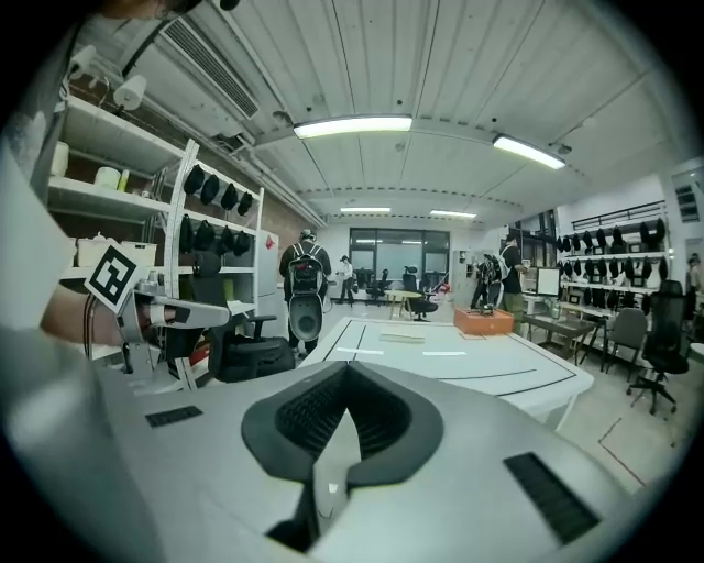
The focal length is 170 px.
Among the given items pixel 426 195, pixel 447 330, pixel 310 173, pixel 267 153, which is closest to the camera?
pixel 447 330

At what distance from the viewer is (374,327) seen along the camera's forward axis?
712 millimetres

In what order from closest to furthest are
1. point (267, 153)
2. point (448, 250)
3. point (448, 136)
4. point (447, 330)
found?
point (447, 330) → point (448, 136) → point (267, 153) → point (448, 250)

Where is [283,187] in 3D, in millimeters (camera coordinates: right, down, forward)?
(-1240, -1682, 2649)

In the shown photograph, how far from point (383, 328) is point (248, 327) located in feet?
6.208

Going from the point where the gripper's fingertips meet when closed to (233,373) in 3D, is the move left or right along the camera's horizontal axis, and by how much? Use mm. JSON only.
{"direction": "left", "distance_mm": 699}

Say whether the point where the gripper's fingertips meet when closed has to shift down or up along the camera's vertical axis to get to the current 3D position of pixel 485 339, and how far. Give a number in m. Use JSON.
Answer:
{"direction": "down", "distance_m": 0.179}

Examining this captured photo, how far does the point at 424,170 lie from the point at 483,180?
1.245 m

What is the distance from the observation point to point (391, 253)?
488.3 cm

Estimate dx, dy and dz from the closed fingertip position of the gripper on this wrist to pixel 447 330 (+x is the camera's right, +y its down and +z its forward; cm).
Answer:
(42.7, 16.8, 54.9)

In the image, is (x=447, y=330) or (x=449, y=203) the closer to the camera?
(x=447, y=330)

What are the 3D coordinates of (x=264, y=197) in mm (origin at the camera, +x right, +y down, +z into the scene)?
(-1617, -1539, 2683)

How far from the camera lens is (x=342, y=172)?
2801 millimetres

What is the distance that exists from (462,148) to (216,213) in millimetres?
3503

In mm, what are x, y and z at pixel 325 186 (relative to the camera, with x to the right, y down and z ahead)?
(-596, -2093, 3380)

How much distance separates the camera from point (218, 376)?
0.774m

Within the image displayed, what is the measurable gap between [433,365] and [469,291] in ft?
17.563

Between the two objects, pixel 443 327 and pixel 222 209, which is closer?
pixel 443 327

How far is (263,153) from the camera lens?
2096 millimetres

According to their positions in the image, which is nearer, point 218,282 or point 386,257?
point 218,282

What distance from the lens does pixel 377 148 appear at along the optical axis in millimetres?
2102

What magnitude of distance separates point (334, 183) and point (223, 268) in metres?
2.891

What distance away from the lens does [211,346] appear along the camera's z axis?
0.778 meters

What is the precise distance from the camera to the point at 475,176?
2.350 m

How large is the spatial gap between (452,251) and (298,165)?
4688mm

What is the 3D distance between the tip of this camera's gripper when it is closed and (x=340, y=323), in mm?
648

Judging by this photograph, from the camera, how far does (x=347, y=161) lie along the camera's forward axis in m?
2.453
